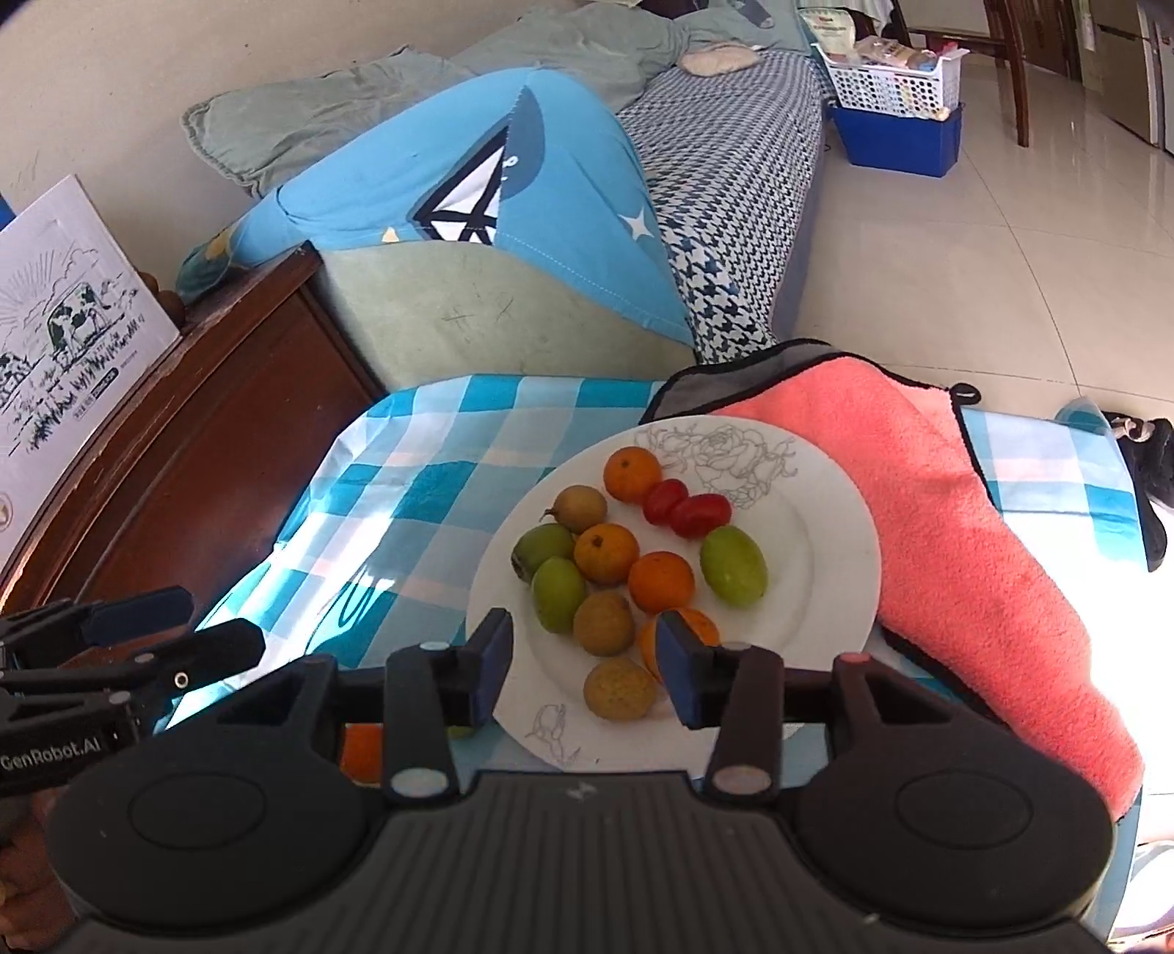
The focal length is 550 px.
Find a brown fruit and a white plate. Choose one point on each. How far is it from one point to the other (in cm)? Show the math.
Brown fruit: pixel (604, 622), depth ~ 23.0 cm
White plate: pixel (830, 529), depth ~ 23.2 cm
Gap in the image plane ~ 11.1 cm
Depth gap = 23.2 - 23.0 = 0.2 cm
Total distance = sqrt(gap in the image plane**2 + depth gap**2) = sqrt(11.1**2 + 0.2**2) = 11.1 cm
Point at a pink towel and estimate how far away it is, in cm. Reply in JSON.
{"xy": [954, 514], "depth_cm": 19.1}
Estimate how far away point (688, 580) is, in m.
0.235
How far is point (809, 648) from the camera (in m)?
0.200
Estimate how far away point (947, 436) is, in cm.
25.0
